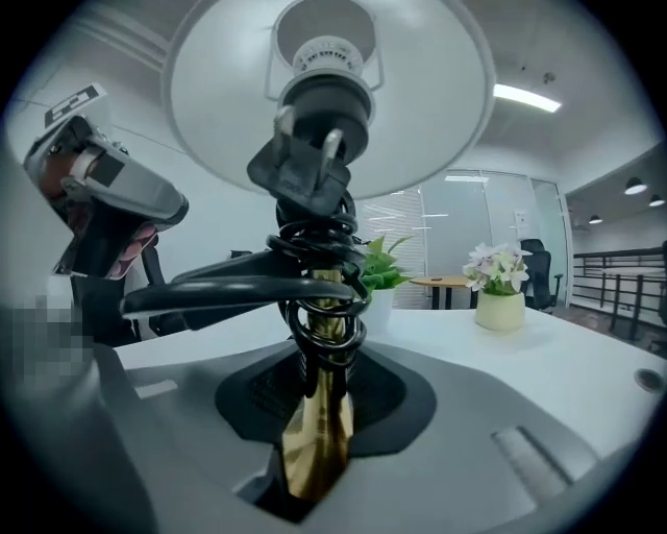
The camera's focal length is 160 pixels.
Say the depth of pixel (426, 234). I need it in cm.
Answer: 200.2
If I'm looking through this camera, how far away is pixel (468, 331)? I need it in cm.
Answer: 25.8
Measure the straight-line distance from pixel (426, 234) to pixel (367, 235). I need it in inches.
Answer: 33.7
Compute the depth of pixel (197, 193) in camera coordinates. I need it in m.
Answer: 1.350
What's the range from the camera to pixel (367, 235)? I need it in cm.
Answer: 230.5
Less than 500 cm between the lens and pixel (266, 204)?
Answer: yes
